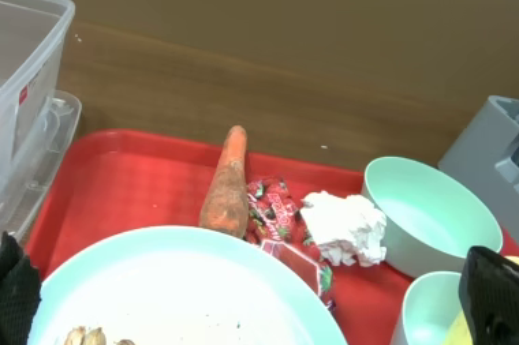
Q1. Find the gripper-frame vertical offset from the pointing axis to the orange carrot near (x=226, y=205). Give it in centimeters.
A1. For the arm to point straight at the orange carrot near (x=226, y=205), its up/down shift in gripper coordinates is 12.6 centimeters down.

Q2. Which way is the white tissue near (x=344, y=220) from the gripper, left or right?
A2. Right, no doubt.

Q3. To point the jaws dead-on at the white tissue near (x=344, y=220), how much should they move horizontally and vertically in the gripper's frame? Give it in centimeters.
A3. The alignment correction needed for the white tissue near (x=344, y=220) in the tool frame is 7.1 centimeters right and 14.5 centimeters down.

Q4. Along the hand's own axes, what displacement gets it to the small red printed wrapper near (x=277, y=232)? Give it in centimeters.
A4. Using the gripper's own axes, the move from the fingertips to the small red printed wrapper near (x=277, y=232) is 2.2 centimeters right, 16.2 centimeters down and 19.7 centimeters forward.

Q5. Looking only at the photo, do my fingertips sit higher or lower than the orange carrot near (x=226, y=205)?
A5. In the photo, the fingertips appear lower than the orange carrot near (x=226, y=205).

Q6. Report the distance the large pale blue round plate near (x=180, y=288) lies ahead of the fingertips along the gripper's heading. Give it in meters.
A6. 0.129 meters along the approach axis.

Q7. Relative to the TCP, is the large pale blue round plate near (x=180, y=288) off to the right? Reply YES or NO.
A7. NO

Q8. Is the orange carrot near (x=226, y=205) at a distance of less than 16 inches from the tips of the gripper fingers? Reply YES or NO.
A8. YES

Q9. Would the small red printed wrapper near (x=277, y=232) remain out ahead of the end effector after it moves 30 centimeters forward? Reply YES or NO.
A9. NO

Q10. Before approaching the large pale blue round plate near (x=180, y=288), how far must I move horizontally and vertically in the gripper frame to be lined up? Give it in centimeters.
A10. The alignment correction needed for the large pale blue round plate near (x=180, y=288) in the tool frame is 4.3 centimeters left and 14.8 centimeters down.

